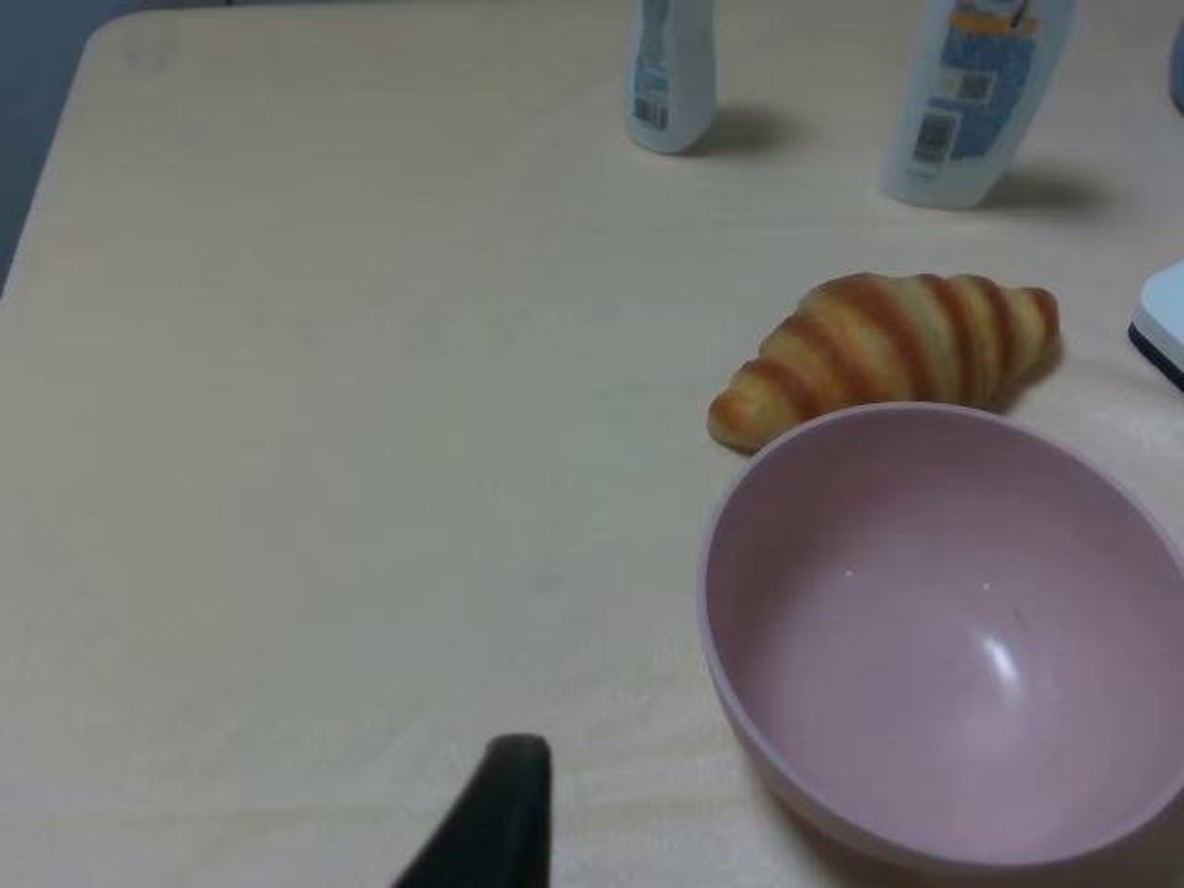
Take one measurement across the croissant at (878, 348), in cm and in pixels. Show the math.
True size ≈ 13.7 cm
Edges: (731, 379), (1057, 312)
Size in pixels = √((1057 - 731)² + (379 - 312)²) = 333 px
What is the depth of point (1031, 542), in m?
0.37
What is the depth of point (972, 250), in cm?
50.5
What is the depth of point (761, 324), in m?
0.48
